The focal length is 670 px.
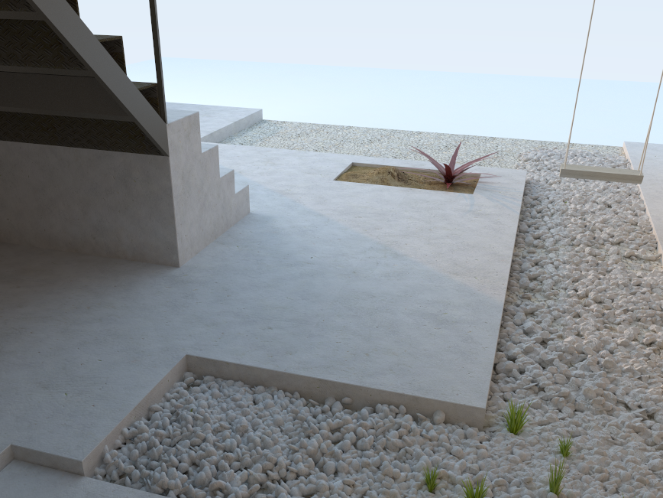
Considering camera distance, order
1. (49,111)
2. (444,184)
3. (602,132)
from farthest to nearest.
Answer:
1. (602,132)
2. (444,184)
3. (49,111)

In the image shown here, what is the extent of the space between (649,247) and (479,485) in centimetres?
263

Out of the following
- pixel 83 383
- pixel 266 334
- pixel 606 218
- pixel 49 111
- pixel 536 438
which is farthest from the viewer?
pixel 606 218

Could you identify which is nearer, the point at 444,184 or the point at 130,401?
the point at 130,401

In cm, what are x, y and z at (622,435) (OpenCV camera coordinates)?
(104, 66, 237)

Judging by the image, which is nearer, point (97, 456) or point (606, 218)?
point (97, 456)

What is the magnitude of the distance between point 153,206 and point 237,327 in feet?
2.93

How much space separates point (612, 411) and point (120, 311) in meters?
2.11

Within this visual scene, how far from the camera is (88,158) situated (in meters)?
3.43

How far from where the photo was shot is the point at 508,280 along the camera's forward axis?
11.7 ft

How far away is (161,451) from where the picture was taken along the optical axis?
2203mm

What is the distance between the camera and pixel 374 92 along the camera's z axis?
13314 millimetres

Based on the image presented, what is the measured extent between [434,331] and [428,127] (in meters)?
7.94

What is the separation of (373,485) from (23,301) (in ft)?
6.38

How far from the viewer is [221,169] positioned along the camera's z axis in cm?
403

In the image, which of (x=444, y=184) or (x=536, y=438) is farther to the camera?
(x=444, y=184)

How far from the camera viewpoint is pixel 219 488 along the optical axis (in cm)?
207

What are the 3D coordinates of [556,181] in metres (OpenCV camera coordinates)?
(1.76, -0.52, 5.41)

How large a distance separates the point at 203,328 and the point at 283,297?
46cm

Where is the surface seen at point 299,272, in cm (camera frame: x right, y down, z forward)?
(-16, 12, 347)

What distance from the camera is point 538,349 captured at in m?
2.86

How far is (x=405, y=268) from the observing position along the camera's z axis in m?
3.55

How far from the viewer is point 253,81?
1446 centimetres
